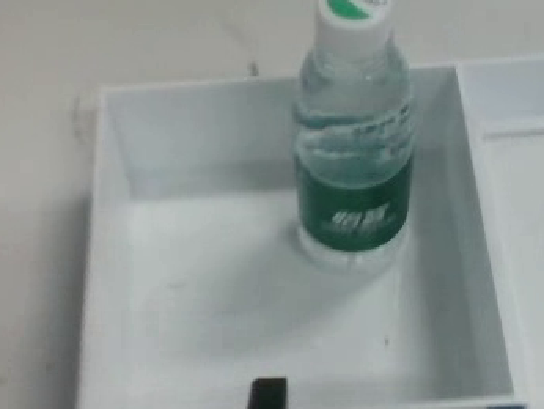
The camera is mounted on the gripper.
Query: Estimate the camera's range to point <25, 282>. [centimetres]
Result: It's 54.3cm away.
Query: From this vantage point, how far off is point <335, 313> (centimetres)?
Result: Point <335, 313> sits about 51.6cm away.
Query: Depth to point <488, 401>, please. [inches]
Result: Looks like 15.8in.
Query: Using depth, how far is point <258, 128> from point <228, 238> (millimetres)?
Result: Somewhere around 67mm.
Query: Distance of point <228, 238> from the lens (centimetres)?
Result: Roughly 54.8cm.
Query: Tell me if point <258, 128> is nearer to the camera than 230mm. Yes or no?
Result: no
